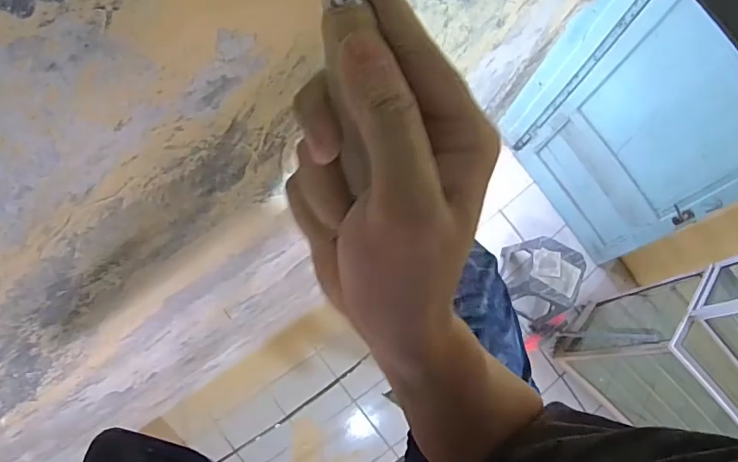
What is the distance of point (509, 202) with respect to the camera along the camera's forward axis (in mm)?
2854

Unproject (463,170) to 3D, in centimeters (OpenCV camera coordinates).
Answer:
(3.5, -2.2, 19.4)

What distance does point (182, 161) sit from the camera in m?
0.415

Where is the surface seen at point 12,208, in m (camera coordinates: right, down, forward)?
(-0.230, -0.013, 0.288)

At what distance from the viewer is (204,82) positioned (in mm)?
336

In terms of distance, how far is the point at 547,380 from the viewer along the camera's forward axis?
2.740 m

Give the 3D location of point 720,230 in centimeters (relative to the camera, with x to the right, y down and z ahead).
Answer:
(155.5, 0.9, 195.8)

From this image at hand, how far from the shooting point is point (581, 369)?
2.540 meters

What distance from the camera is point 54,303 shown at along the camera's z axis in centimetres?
46.1

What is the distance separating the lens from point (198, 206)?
52.0cm

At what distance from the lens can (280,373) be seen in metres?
2.302

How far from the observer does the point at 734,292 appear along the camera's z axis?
1525mm

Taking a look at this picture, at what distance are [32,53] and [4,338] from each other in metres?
0.367
